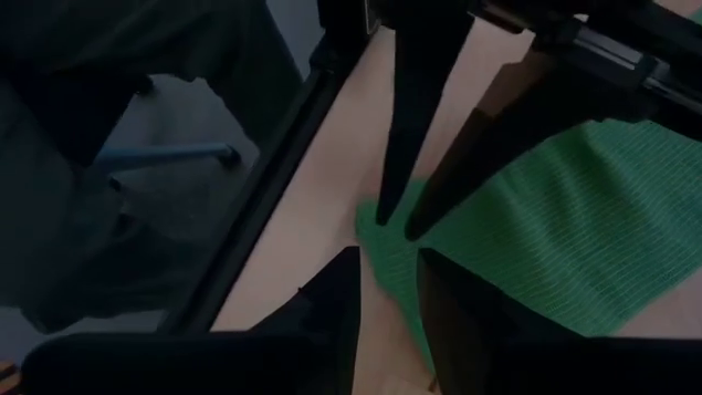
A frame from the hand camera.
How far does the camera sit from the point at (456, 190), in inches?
Roughly 5.0 in.
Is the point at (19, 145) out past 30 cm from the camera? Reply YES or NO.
YES.
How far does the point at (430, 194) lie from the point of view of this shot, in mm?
Roughly 133 mm.
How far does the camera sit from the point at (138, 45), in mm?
Roughly 509 mm.
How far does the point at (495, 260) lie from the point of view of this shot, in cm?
Roughly 16.3 cm.
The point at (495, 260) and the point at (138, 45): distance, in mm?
Roughly 560 mm.
